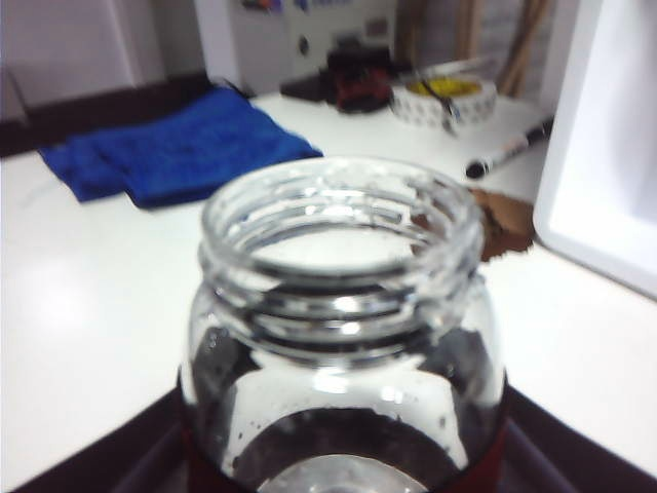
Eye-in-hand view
whether point [580, 119] is farther from the viewer than point [45, 124]
True or false?
Answer: false
does the camera sit more than 60 cm from point [636, 223]
True or false?
Answer: false
Is the gap between the camera and point [470, 39] smaller than 500 cm? True or false?
Answer: true
What's the depth of point [588, 357] in this frame? In centimetres, please.
Answer: 24.1
